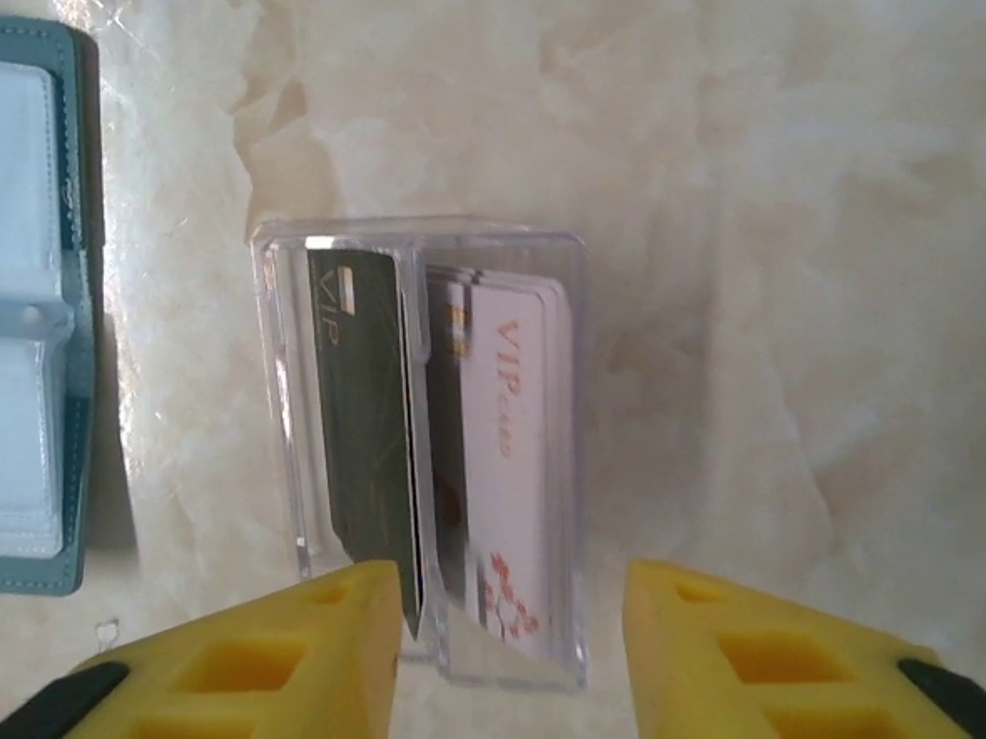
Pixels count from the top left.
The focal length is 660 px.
> In this image, how far are the gripper's fingertips from the dark credit card at (366, 422)? Write numbers in words.
eight centimetres
> Quick one: fingertip distance to the white VIP credit card at (525, 455)? Write numbers in words.
five centimetres
